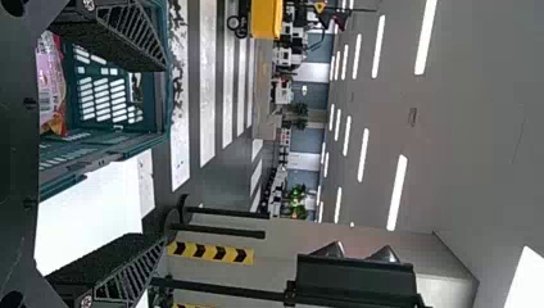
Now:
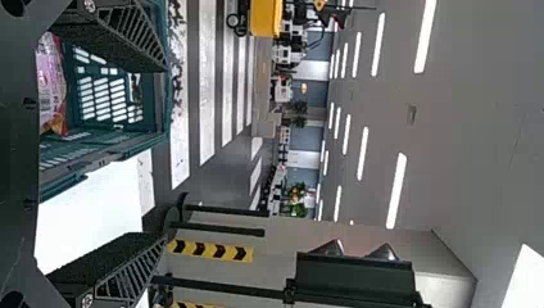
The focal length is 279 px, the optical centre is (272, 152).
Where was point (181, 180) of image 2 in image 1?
[181, 181]
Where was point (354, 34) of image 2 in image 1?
[354, 36]
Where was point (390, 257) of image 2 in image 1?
[391, 259]
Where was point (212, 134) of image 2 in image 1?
[212, 135]
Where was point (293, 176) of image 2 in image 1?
[293, 178]
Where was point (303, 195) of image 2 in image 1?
[303, 197]
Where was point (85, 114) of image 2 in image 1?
[85, 115]
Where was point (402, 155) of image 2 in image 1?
[402, 158]
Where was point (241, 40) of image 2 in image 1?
[242, 42]
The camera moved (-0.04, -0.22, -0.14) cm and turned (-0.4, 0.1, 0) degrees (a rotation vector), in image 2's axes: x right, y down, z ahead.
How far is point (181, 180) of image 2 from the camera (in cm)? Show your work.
In image 1: (181, 181)
Lens distortion: small
Corrected for the turn = (181, 181) rotated by (0.4, -0.1, 0) degrees = (181, 179)
Parallax in y = 179 - 180 = -1 px, too small to triangulate
Depth ≈ 277.0 cm
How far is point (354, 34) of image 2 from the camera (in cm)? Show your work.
In image 1: (354, 36)
Lens distortion: small
Corrected for the turn = (354, 36) rotated by (0.4, -0.1, 0) degrees = (354, 34)
Parallax in x = 354 - 354 = 0 px, too small to triangulate
Depth ≈ 858.9 cm
